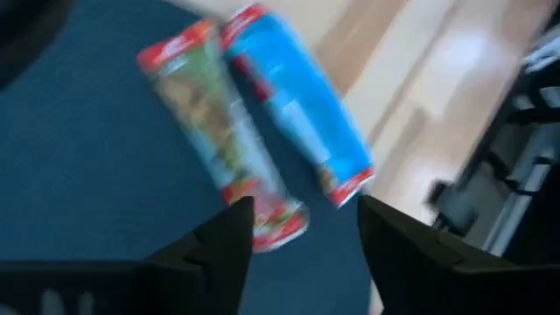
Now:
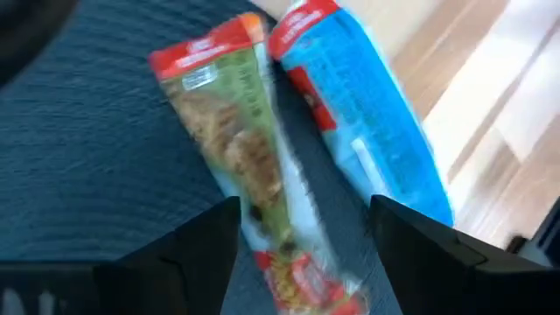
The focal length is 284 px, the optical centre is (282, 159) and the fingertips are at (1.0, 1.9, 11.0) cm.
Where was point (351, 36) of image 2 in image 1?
[273, 34]
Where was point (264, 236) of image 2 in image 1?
[228, 170]
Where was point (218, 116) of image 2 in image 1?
[189, 92]
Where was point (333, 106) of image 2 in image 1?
[267, 83]
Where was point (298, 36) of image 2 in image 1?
[239, 33]
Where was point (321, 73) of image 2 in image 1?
[258, 59]
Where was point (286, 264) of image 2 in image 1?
[241, 186]
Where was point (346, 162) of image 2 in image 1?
[283, 124]
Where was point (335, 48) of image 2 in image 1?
[266, 41]
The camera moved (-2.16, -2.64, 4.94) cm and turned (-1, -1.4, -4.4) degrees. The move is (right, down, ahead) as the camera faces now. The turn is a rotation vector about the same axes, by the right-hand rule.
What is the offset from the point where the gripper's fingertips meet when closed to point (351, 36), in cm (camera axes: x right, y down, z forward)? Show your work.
Same point in image 1: (273, 34)
Lens distortion: small
Corrected for the turn = (273, 34) rotated by (1, 1.4, 4.4) degrees = (290, 28)
Shift in x = 290 - 351 = -61 px
Pixels from centre = 290 - 282 = 8 px
Depth = (focal length * move right - pixels from centre * move ahead) / shift = (284 * (-2.16) - 8 * 4.94) / (-61) = (-613.44 - 39.52) / (-61) = -652.96 / (-61) = 10.7 cm
Right of the camera = (x - centre x) * depth / focal length = (351 - 282) * 10.7 / 284 = 2.6 cm
Down from the camera = (y - centre y) * depth / focal length = (36 - 159) * 10.7 / 284 = -4.6 cm
Offset = (right, down, depth) - fingertips = (2.6, -4.6, 10.7) - (1.0, 1.9, 11.0) = (1.6, -6.5, -0.3) cm
Would the fingertips close on that exact spot? no
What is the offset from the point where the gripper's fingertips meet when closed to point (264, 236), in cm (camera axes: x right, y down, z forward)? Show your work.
Same point in image 1: (228, 170)
Lens distortion: small
Corrected for the turn = (228, 170) rotated by (1, 1.4, 4.4) degrees = (235, 161)
Shift in y = 161 - 236 = -75 px
Pixels from centre = 161 - 159 = 2 px
Depth = (focal length * move down - pixels from centre * move ahead) / shift = (284 * (-2.64) - 2 * 4.94) / (-75) = (-749.76 - 9.88) / (-75) = -759.64 / (-75) = 10.1 cm
Right of the camera = (x - centre x) * depth / focal length = (264 - 282) * 10.1 / 284 = -0.6 cm
Down from the camera = (y - centre y) * depth / focal length = (236 - 159) * 10.1 / 284 = 2.7 cm
Offset = (right, down, depth) - fingertips = (-0.6, 2.7, 10.1) - (1.0, 1.9, 11.0) = (-1.6, 0.8, -0.9) cm
Would the fingertips close on that exact spot? yes
